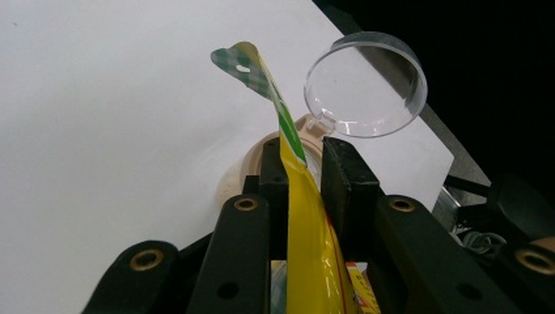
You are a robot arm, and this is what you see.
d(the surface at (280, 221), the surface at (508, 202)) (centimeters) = 42.0
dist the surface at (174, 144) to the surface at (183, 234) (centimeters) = 8.6
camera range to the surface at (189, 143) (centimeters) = 28.1
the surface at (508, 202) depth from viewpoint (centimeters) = 37.2
